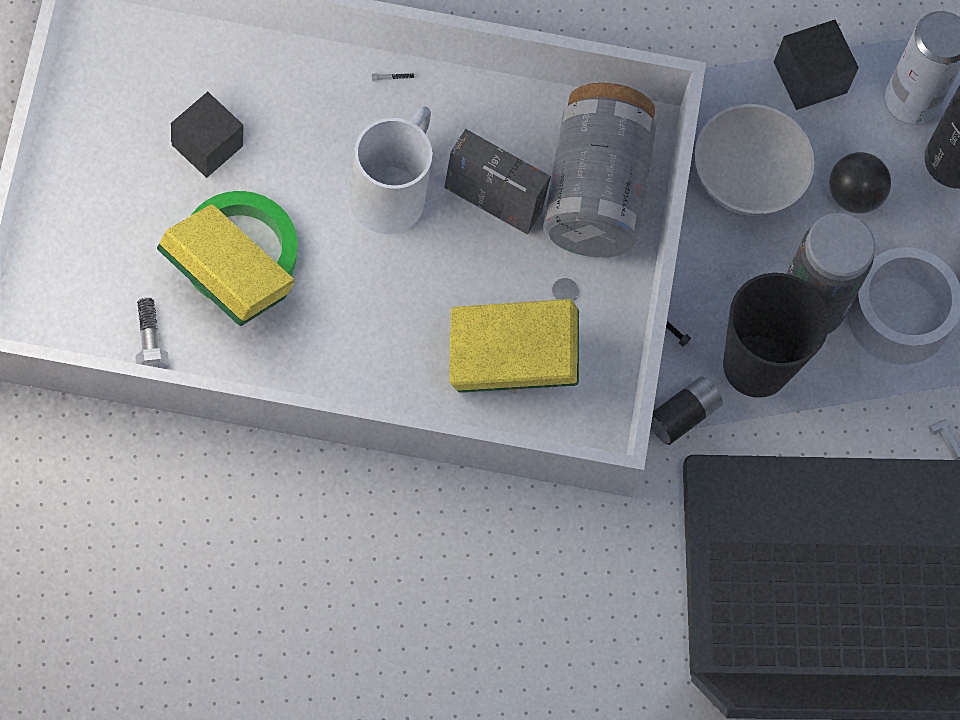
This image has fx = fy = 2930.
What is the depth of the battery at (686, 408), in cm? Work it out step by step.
Actual span ≈ 6.7 cm
Edge pixels: (655, 432), (715, 387)
Span in pixels = √((715 − 655)² + (432 − 387)²) = 75 px
Distance from the camera = focal length × actual span ÷ span in pixels = 2930 × 6.7 ÷ 75 = 261.7 cm
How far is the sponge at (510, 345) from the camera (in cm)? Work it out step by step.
Actual span ≈ 11.5 cm
Edge pixels: (450, 349), (578, 341)
Span in pixels = √((578 − 450)² + (349 − 341)²) = 128 px
Distance from the camera = focal length × actual span ÷ span in pixels = 2930 × 11.5 ÷ 128 = 263.2 cm
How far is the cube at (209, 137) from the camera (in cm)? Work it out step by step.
Actual span ≈ 5.9 cm
Edge pixels: (184, 112), (229, 157)
Span in pixels = √((229 − 184)² + (157 − 112)²) = 64 px
Distance from the camera = focal length × actual span ÷ span in pixels = 2930 × 5.9 ÷ 64 = 270.1 cm
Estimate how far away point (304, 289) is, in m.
2.632
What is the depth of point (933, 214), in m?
2.716
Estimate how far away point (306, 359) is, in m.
2.608
